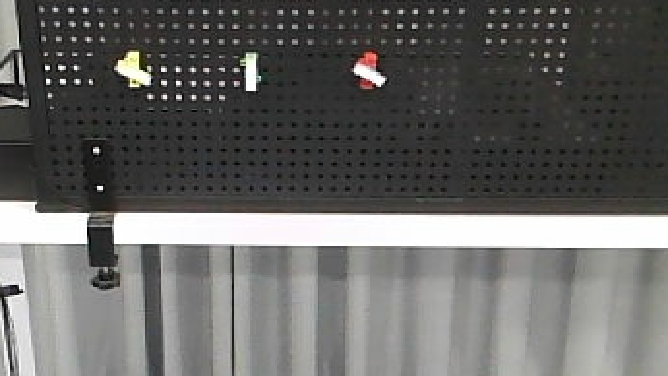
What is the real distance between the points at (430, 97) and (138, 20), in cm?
32.3
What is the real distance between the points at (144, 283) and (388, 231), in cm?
93.6
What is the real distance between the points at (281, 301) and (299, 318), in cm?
6.8
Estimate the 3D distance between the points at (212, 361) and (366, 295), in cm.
38.4
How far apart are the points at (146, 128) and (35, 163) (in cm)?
13.8
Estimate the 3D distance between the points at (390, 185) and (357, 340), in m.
0.899
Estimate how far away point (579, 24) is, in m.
1.012
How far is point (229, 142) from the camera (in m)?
1.054
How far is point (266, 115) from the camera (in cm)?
104.9
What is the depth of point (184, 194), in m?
1.096
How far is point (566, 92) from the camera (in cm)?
104.3
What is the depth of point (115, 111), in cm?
104.5
